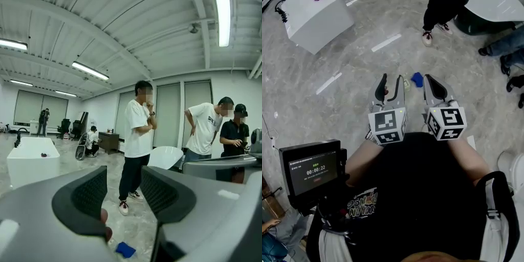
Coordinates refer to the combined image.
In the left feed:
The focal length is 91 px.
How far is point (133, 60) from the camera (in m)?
1.996
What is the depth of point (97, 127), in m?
4.600
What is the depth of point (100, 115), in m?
4.560
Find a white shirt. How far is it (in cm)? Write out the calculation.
Pixel: (137, 135)
Edges: (138, 103), (138, 157)
Apparent size = 157 - 103 = 54 px
Real size ≈ 57.5 cm
Depth = focal length × real size / apparent size = 91 × 57.5 / 54 = 96.9 cm
